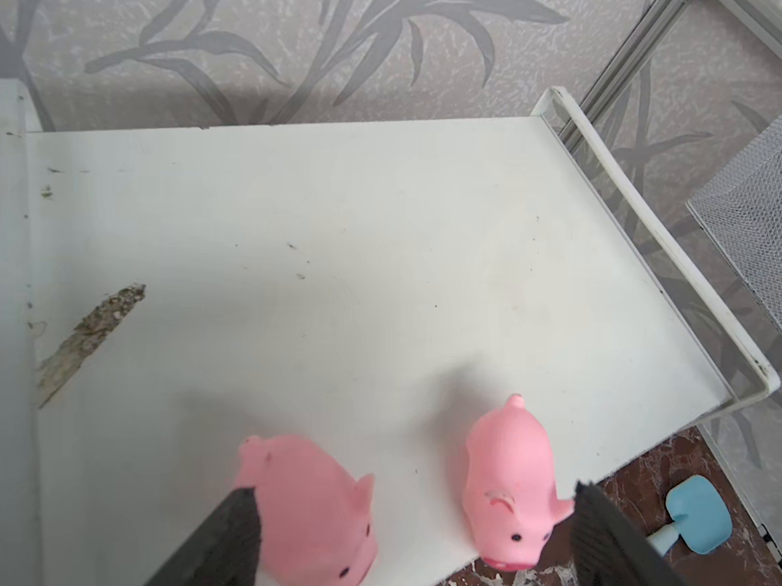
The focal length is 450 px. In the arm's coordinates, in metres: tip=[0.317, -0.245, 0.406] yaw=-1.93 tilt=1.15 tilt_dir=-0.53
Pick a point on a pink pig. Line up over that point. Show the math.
Pink pig: pixel (312, 504)
Where the gripper would land: (362, 543)
Gap right in the image ~ -0.015 m
Gap up in the image ~ 0.008 m
Image right, in the arm's axes = (cos(yaw), sin(yaw)) = (cos(-1.93), sin(-1.93)) = (-0.352, -0.936)
Image up, in the arm's axes = (-sin(yaw), cos(yaw)) = (0.936, -0.352)
Move = gap right * image right + gap up * image up = -0.015 * (-0.352, -0.936) + 0.008 * (0.936, -0.352) = (0.013, 0.011) m
Target = tip + move = (0.317, -0.245) + (0.013, 0.011) = (0.330, -0.234) m
Distance to move = sqrt(0.013**2 + 0.011**2) = 0.017 m
Lined up to begin with (within 0.02 m)? 0.017 < 0.02, so yes
